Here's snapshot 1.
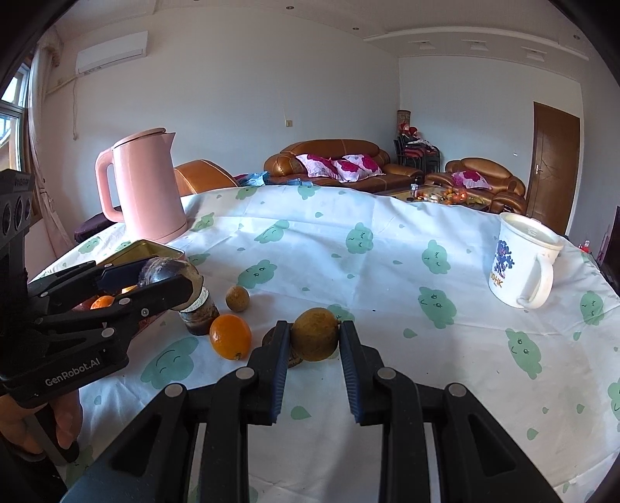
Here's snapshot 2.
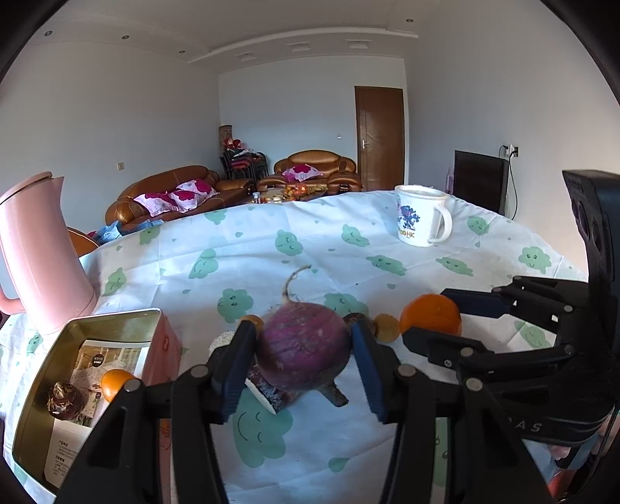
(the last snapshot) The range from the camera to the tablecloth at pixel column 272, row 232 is 41.5 centimeters.
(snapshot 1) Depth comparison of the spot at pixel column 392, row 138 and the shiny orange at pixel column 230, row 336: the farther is the spot at pixel column 392, row 138.
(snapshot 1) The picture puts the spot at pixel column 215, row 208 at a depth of 46.9 centimeters.
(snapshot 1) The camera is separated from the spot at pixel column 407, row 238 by 34.5 centimeters.
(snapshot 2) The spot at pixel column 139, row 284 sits 31.6 centimeters from the camera.
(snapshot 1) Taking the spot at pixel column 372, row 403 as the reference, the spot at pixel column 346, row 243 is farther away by 29.9 centimeters.
